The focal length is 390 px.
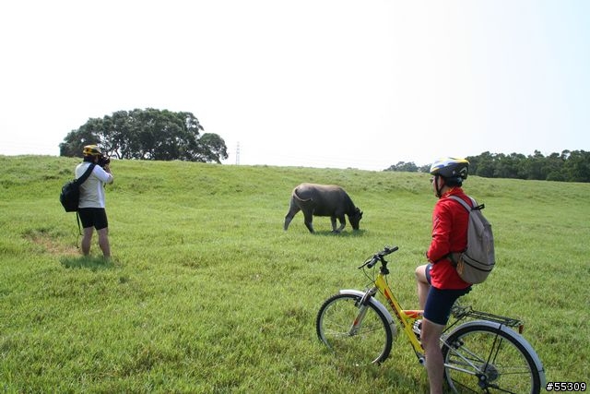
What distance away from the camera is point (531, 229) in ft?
63.9

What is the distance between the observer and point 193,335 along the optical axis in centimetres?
525

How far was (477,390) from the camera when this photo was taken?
14.5 feet

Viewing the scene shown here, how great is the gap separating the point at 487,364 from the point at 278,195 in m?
24.5

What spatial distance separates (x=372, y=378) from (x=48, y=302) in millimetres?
5020

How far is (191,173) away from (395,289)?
25740 mm

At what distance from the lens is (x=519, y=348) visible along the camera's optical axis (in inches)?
154

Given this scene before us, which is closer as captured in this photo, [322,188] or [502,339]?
[502,339]

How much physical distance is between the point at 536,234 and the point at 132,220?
1726cm

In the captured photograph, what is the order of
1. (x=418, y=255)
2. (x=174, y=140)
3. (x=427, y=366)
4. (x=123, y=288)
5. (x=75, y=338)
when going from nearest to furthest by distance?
(x=427, y=366) < (x=75, y=338) < (x=123, y=288) < (x=418, y=255) < (x=174, y=140)

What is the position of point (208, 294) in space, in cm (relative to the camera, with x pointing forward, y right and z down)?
(683, -151, 171)

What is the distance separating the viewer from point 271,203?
25125 millimetres

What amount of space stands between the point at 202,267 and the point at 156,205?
14.0 m

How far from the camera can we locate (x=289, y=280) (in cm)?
800

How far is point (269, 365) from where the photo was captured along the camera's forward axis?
4691 millimetres

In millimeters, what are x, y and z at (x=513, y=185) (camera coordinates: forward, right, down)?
(43125, 24145, -1327)

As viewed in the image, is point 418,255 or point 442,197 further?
point 418,255

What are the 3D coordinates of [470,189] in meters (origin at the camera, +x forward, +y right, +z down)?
(38.91, 17.55, -0.74)

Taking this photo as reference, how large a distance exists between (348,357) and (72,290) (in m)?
4.75

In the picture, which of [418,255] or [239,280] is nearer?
[239,280]

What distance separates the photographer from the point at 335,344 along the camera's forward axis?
5312 millimetres

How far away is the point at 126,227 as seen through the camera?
43.4 feet

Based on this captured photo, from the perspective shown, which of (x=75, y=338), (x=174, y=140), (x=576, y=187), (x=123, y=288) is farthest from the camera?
(x=174, y=140)
